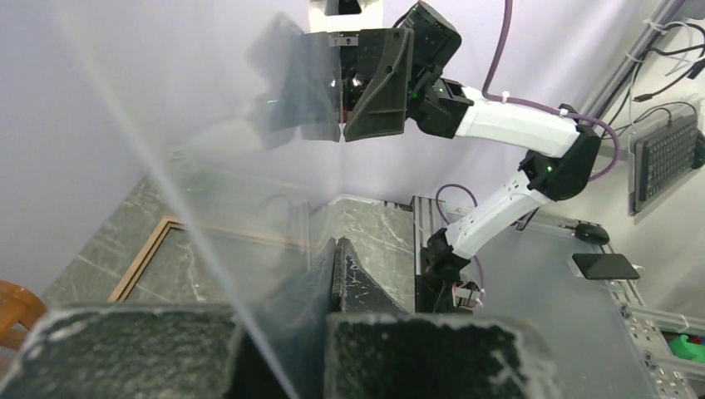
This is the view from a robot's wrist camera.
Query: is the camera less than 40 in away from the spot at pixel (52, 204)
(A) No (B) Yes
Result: B
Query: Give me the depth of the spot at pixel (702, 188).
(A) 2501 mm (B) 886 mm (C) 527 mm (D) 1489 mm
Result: B
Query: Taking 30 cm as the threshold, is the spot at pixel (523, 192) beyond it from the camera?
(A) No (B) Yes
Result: B
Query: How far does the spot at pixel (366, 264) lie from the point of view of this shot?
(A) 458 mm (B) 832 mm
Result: B
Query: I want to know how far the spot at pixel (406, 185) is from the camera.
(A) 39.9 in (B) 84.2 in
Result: A
